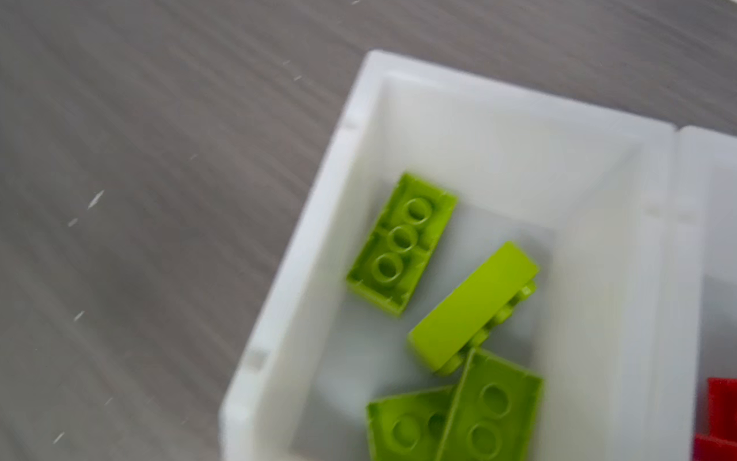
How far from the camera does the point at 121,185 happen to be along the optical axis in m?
0.238

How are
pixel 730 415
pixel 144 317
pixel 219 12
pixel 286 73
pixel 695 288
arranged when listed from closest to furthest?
pixel 695 288 → pixel 730 415 → pixel 144 317 → pixel 286 73 → pixel 219 12

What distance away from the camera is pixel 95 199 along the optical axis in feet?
0.771

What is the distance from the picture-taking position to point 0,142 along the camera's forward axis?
253 mm

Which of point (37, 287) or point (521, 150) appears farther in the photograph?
point (37, 287)

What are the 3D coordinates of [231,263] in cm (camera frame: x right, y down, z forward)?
(-7.8, 1.8, 21.7)

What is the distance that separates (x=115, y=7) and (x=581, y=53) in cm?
33.3

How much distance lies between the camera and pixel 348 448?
0.176m

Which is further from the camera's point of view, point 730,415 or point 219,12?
point 219,12

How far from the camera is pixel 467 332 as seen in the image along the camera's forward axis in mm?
165

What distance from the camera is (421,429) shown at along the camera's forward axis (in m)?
0.167

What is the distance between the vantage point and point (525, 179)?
7.34 inches

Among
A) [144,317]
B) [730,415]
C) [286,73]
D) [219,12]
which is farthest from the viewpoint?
[219,12]

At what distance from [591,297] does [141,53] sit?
31.1cm

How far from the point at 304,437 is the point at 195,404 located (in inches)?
2.32

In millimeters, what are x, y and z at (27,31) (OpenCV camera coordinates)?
(-251, -136, 290)

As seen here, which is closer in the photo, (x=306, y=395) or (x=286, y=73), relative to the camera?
(x=306, y=395)

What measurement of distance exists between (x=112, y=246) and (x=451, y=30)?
25.5 cm

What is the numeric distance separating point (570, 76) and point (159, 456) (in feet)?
1.035

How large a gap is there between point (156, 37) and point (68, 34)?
0.067 meters

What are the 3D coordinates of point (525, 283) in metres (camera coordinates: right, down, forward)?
(0.069, 0.023, 0.172)

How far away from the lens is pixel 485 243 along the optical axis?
0.213 metres

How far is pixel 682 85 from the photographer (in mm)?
257
